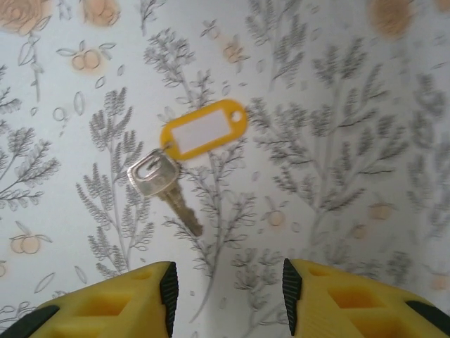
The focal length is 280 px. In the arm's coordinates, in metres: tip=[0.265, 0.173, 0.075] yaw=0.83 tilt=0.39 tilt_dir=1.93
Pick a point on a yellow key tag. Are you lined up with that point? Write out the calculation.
Yellow key tag: pixel (204, 131)
Spot straight below the gripper: (208, 222)
Offset right in the picture ≈ -0.001 m
Offset up in the picture ≈ 0.051 m
Picture right, in the arm's axes = (cos(yaw), sin(yaw)) = (cos(0.83), sin(0.83)) = (0.675, 0.738)
Picture up, in the arm's axes = (-sin(yaw), cos(yaw)) = (-0.738, 0.675)
Move = offset right × picture right + offset up × picture up = -0.001 × (0.675, 0.738) + 0.051 × (-0.738, 0.675) = (-0.038, 0.034) m
Target = tip + move = (0.265, 0.173) + (-0.038, 0.034) = (0.227, 0.207) m
Distance to move = √((-0.038)² + 0.034²) = 0.051 m
Lined up (within 0.02 m)? 0.051 ≥ 0.02, so no
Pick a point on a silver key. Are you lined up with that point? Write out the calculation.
Silver key: pixel (156, 175)
Spot straight below the gripper: (208, 222)
Offset right in the picture ≈ -0.027 m
Offset up in the picture ≈ 0.028 m
Picture right, in the arm's axes = (cos(yaw), sin(yaw)) = (cos(0.83), sin(0.83)) = (0.675, 0.738)
Picture up, in the arm's axes = (-sin(yaw), cos(yaw)) = (-0.738, 0.675)
Move = offset right × picture right + offset up × picture up = -0.027 × (0.675, 0.738) + 0.028 × (-0.738, 0.675) = (-0.039, -0.001) m
Target = tip + move = (0.265, 0.173) + (-0.039, -0.001) = (0.226, 0.172) m
Distance to move = √((-0.039)² + (-0.001)²) = 0.039 m
Lined up (within 0.02 m)? 0.039 ≥ 0.02, so no
